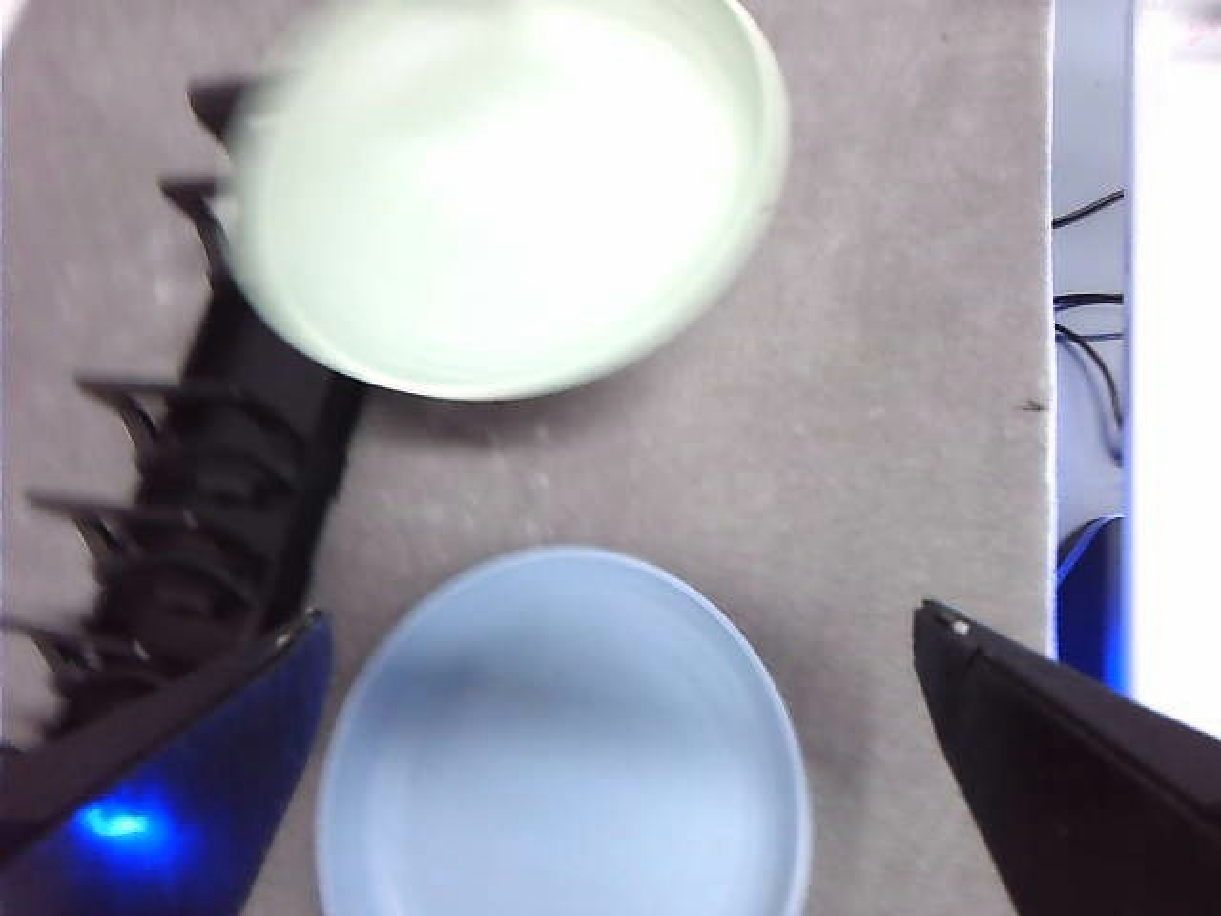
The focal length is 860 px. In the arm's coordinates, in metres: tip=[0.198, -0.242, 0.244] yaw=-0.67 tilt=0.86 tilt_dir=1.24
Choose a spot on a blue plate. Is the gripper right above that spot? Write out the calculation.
Blue plate: at (561, 745)
Where the gripper would land: (845, 773)
Error right in the picture ≈ -0.114 m
Error up in the picture ≈ 0.015 m
Picture right, in the arm's axes = (cos(yaw), sin(yaw)) = (cos(-0.67), sin(-0.67)) = (0.784, -0.621)
Picture up, in the arm's axes = (-sin(yaw), cos(yaw)) = (0.621, 0.784)
Move = error right × picture right + error up × picture up = -0.114 × (0.784, -0.621) + 0.015 × (0.621, 0.784) = (-0.080, 0.083) m
New position = tip + move = (0.198, -0.242) + (-0.080, 0.083) = (0.118, -0.159) m
Distance to move = √((-0.080)² + 0.083²) = 0.115 m
Lined up (within 0.02 m)? 0.115 ≥ 0.02, so no
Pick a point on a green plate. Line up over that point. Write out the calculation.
Green plate: at (498, 182)
Where the gripper would land: (845, 773)
Error right in the picture ≈ -0.107 m
Error up in the picture ≈ 0.237 m
Picture right, in the arm's axes = (cos(yaw), sin(yaw)) = (cos(-0.67), sin(-0.67)) = (0.784, -0.621)
Picture up, in the arm's axes = (-sin(yaw), cos(yaw)) = (0.621, 0.784)
Move = error right × picture right + error up × picture up = -0.107 × (0.784, -0.621) + 0.237 × (0.621, 0.784) = (0.063, 0.252) m
New position = tip + move = (0.198, -0.242) + (0.063, 0.252) = (0.261, 0.010) m
Distance to move = √(0.063² + 0.252²) = 0.260 m
Already lined up (within 0.02 m)? 0.260 ≥ 0.02, so no
